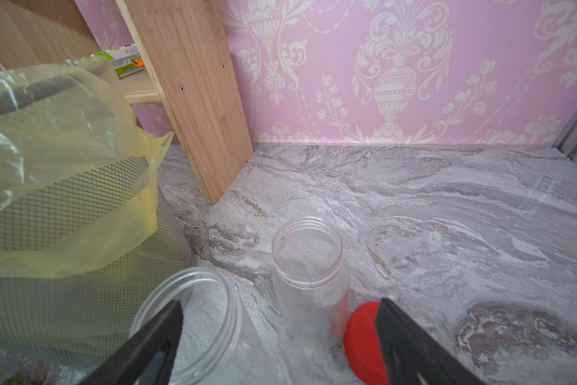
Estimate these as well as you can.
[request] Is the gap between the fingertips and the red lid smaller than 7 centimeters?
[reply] Nope.
